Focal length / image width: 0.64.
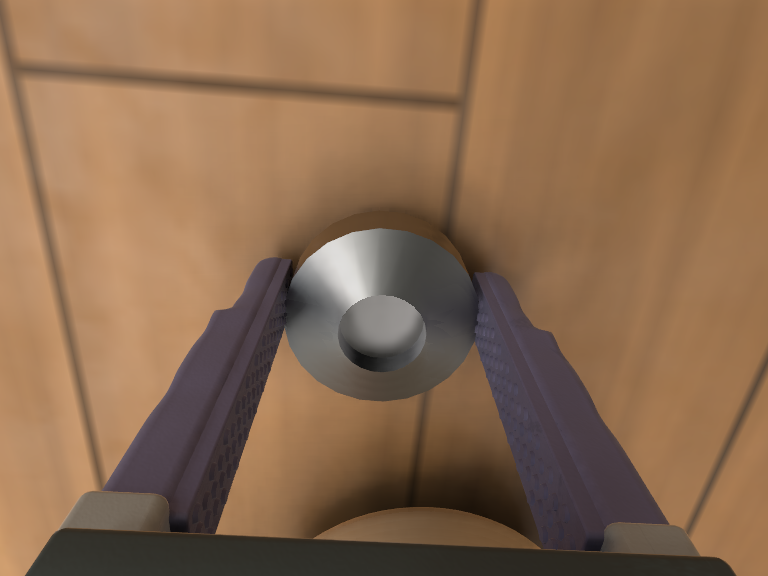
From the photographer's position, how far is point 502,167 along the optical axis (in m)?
0.159

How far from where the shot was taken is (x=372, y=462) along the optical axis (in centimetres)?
21.0

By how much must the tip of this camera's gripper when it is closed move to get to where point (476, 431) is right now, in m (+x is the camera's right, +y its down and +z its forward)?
(0.038, 0.058, 0.035)

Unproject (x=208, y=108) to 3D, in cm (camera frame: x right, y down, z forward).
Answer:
(-5.3, -5.4, 15.0)

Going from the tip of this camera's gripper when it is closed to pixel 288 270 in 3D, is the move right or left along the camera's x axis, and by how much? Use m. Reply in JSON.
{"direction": "left", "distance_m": 0.029}

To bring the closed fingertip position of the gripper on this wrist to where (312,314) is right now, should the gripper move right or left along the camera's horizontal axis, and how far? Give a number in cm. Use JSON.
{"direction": "left", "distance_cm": 2.0}

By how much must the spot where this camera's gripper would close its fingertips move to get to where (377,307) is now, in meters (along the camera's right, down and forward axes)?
(-0.001, 0.006, -0.016)

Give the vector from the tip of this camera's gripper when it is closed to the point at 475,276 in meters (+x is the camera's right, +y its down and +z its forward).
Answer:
(0.030, -0.004, -0.005)

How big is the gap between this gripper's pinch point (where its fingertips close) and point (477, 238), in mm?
36

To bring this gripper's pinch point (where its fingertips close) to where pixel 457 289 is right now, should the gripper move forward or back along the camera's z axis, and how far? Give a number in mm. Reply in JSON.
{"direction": "back", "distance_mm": 21}

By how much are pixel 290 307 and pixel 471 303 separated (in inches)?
2.14

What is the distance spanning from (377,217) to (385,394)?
0.057 metres

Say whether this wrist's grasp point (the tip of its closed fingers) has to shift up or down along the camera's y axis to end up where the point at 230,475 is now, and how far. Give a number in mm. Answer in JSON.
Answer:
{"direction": "down", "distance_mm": 35}

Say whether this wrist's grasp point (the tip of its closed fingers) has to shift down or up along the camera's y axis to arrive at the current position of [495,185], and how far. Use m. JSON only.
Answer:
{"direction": "up", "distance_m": 0.033}

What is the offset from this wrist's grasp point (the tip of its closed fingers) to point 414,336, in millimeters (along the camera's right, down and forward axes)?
(10, 15, -12)

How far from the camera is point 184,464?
0.265ft

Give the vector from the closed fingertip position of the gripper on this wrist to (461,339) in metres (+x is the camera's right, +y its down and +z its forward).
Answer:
(0.025, 0.016, -0.014)

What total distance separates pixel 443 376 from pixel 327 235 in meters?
0.058

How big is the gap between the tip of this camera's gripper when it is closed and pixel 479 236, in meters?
0.037

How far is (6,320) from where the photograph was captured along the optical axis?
17.9cm
